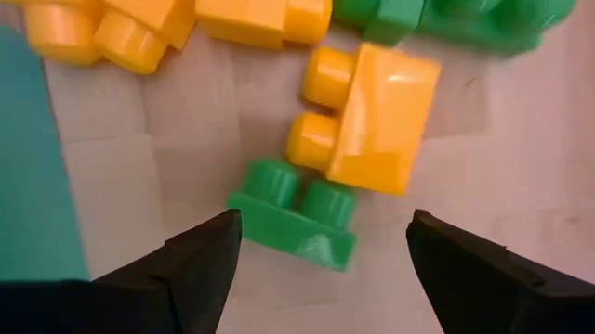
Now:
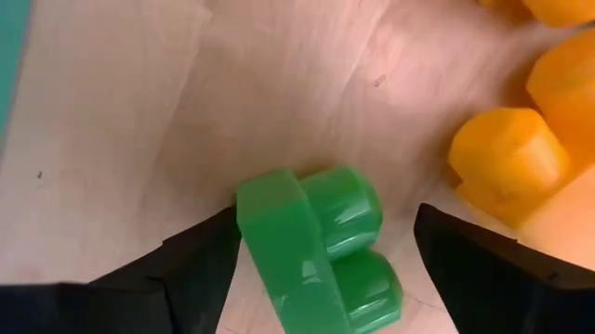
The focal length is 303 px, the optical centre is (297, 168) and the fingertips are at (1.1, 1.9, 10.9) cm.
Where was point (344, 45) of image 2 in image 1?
[225, 108]
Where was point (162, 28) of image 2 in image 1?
[127, 150]
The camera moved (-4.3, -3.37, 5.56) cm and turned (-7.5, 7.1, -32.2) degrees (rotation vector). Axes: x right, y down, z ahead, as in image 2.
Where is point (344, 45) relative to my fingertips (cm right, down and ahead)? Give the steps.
Same point in image 1: (225, 108)
Lens distortion: small
With the camera's turn undone = (225, 108) rotated by (7.5, -7.1, 32.2) degrees = (240, 22)
Disparity in x = 240 − 344 = -104 px
Pixels from centre = 240 − 297 = -57 px
Depth = (focal length × move right − pixels from centre × move ahead) ÷ disparity = (303 × (-4.3) − (-57) × 5.56) ÷ (-104) = (-1302.9 − (-316.92)) ÷ (-104) = -985.98 ÷ (-104) = 9.5 cm
Right of the camera = (x − centre x) × depth ÷ focal length = (344 − 297) × 9.5 ÷ 303 = 1.5 cm
Down from the camera = (y − centre y) × depth ÷ focal length = (45 − 168) × 9.5 ÷ 303 = -3.9 cm
Offset = (right, down, depth) − fingertips = (1.5, -3.9, 9.5) − (1.1, 1.9, 10.9) = (0.4, -5.8, -1.4) cm
If I closed now, would that point be between the fingertips? no
